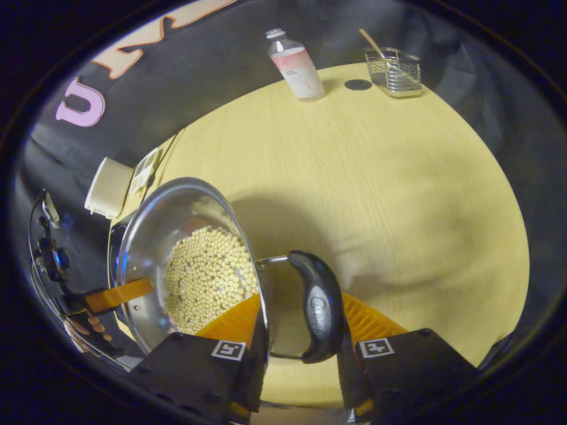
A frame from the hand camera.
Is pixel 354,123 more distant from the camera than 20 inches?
no
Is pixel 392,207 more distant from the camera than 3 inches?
yes
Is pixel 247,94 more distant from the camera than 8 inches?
yes
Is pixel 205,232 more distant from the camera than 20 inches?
no
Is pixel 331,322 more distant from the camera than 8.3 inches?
no
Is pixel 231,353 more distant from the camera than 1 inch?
yes
